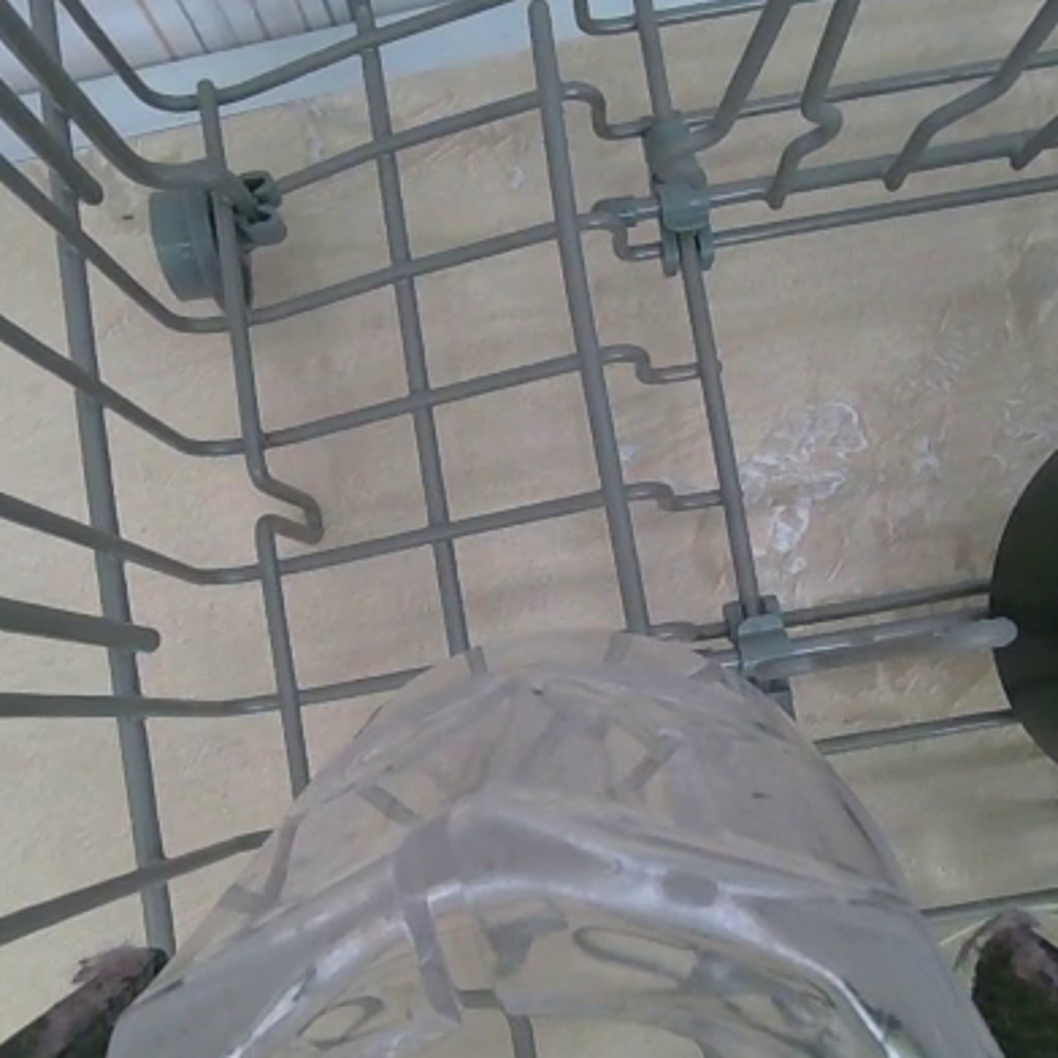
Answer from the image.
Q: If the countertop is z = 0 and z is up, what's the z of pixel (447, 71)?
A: About 0.0 cm
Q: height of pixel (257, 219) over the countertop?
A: About 3.3 cm
